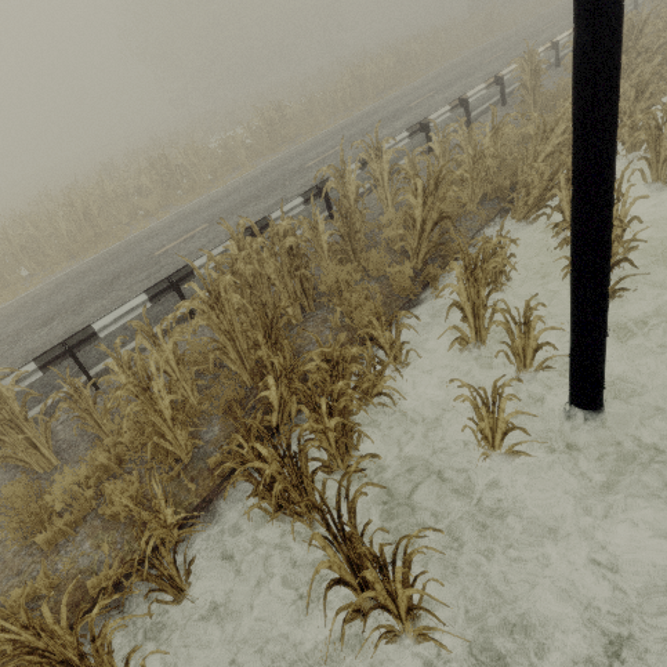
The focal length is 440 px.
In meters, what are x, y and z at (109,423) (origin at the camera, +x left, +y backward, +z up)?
(2.91, -5.58, -1.15)

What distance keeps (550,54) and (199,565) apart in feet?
68.2

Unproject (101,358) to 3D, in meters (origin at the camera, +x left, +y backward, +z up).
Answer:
(4.16, -7.61, -0.43)

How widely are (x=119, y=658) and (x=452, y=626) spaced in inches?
119

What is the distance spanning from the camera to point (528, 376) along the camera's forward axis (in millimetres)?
5412

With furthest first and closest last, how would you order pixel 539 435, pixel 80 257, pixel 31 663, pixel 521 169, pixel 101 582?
pixel 80 257 > pixel 521 169 > pixel 539 435 > pixel 101 582 > pixel 31 663

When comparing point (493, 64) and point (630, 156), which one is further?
point (493, 64)

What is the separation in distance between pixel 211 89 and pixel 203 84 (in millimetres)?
1312

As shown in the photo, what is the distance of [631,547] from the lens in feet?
13.2

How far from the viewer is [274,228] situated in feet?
20.2

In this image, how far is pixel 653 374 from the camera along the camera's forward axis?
5.37m

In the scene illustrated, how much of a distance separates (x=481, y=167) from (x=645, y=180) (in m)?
2.73

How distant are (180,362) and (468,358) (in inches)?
154

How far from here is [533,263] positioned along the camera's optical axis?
786 cm

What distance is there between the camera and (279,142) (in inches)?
825

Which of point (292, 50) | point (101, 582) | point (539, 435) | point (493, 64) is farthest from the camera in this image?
point (292, 50)

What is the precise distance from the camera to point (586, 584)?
388 centimetres

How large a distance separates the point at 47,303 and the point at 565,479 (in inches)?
451

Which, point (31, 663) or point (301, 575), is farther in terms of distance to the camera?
point (301, 575)

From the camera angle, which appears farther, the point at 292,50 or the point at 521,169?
the point at 292,50

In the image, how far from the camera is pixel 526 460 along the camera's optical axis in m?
4.87

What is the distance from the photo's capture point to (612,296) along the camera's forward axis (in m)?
6.03

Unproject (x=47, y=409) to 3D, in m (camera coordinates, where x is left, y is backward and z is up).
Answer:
(4.62, -6.85, -1.21)
